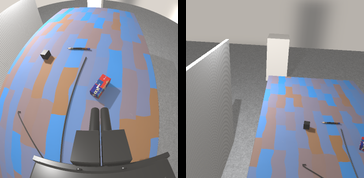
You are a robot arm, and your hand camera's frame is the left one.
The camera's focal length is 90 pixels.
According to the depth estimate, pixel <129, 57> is 294 mm from the camera.
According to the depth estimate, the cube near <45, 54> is 292 mm from the camera.
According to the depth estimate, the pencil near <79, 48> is 315 mm from the camera.
